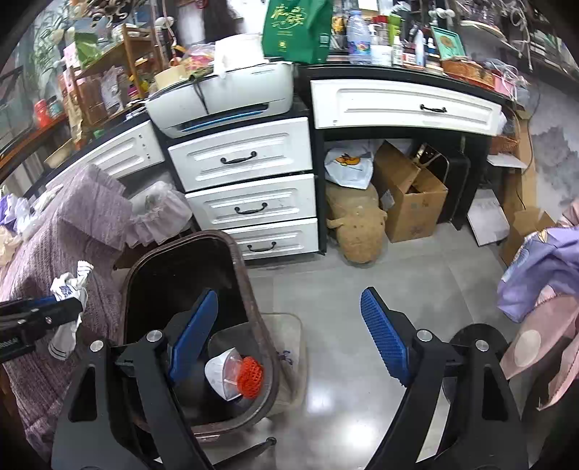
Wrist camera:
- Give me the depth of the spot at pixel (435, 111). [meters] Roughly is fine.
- Its depth is about 0.49 meters.
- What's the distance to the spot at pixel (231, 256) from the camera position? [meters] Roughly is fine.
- 0.31 meters.
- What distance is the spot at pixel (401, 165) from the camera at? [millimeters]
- Estimated at 803 millimeters.
